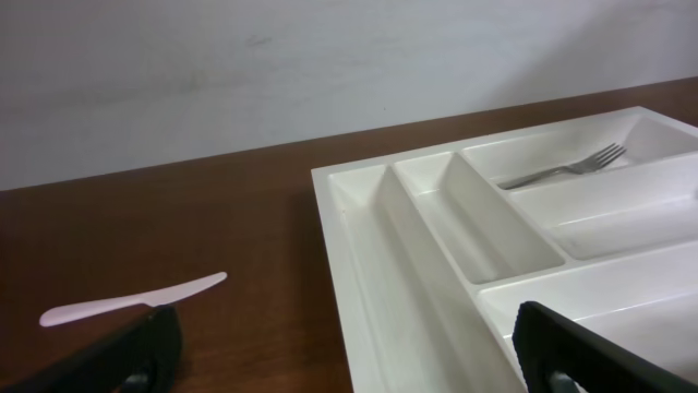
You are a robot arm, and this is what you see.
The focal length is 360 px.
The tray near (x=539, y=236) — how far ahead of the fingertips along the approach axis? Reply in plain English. 17.2 cm along the approach axis.
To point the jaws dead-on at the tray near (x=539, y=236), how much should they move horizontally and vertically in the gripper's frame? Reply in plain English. Aligning the claw with the tray near (x=539, y=236) in the gripper frame takes 15.3 cm to the right and 8.2 cm down.
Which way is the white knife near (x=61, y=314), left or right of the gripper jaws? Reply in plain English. Left!
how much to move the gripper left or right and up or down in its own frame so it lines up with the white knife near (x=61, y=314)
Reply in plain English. Move the gripper 27.8 cm to the left and 17.8 cm down.
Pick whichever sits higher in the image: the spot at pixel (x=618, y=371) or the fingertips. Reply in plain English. The fingertips are higher in the image.
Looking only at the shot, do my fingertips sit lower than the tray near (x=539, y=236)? Yes.
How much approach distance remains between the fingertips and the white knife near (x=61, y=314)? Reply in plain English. 18.1 cm along the approach axis.
